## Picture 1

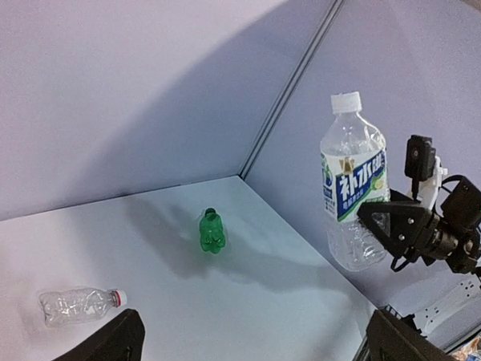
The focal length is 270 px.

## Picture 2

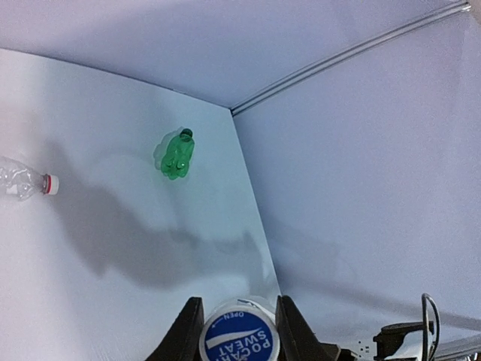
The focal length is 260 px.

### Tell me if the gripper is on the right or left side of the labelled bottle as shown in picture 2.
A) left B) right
B)

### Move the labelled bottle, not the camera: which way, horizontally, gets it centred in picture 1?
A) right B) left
B)

